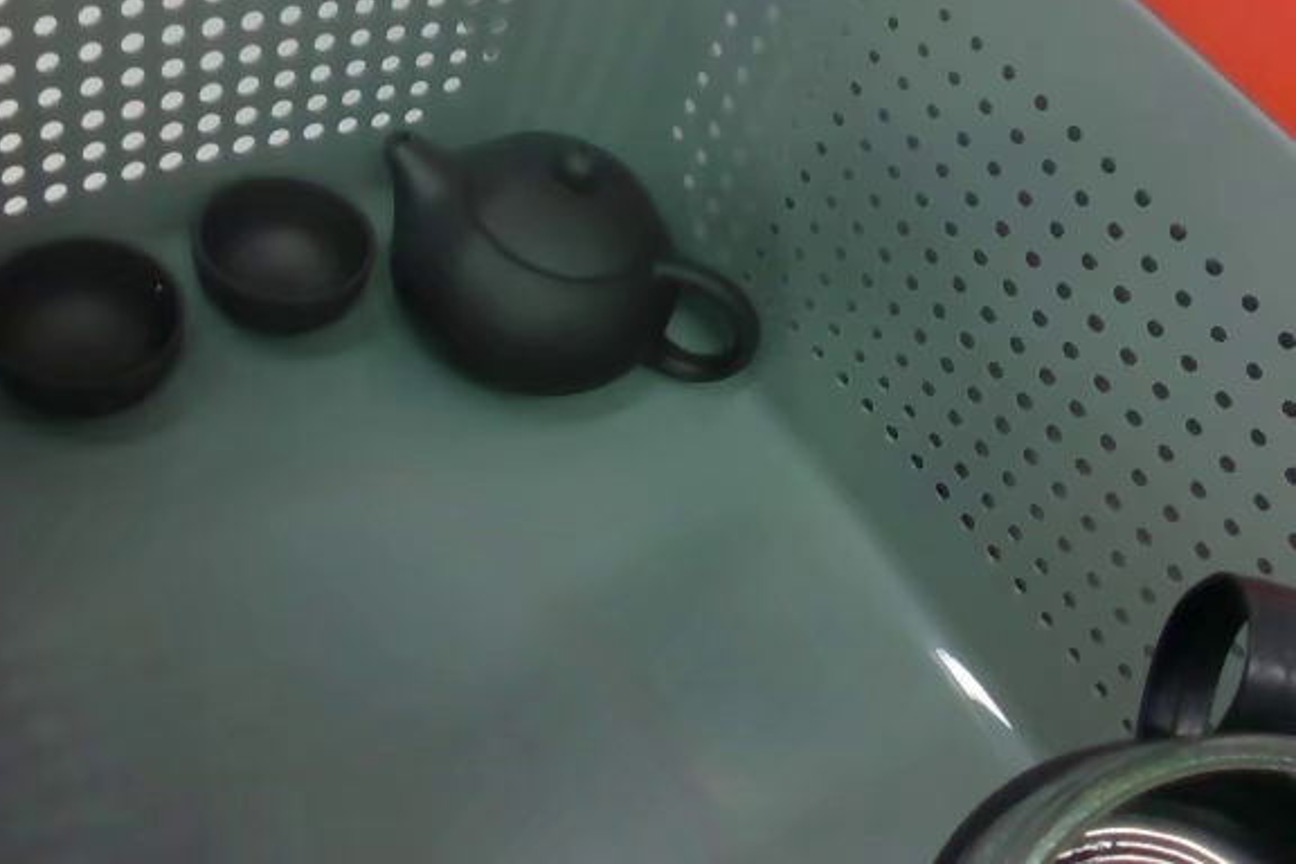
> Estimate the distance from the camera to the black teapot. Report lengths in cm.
36.3
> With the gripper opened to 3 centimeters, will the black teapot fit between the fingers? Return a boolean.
False
